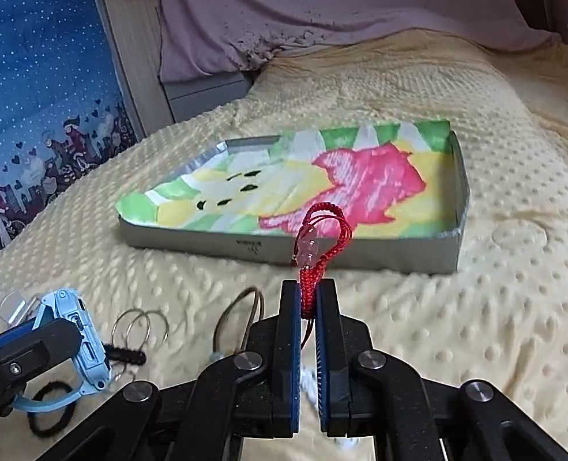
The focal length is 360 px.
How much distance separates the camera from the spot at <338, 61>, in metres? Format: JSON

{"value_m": 1.174}

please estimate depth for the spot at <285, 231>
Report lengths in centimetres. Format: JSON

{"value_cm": 33.2}

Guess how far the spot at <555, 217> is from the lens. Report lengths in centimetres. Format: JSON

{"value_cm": 24.8}

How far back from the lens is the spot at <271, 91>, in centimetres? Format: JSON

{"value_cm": 97.4}

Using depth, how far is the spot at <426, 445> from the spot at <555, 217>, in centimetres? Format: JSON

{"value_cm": 29.7}

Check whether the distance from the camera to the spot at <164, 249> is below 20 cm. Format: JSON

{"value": false}

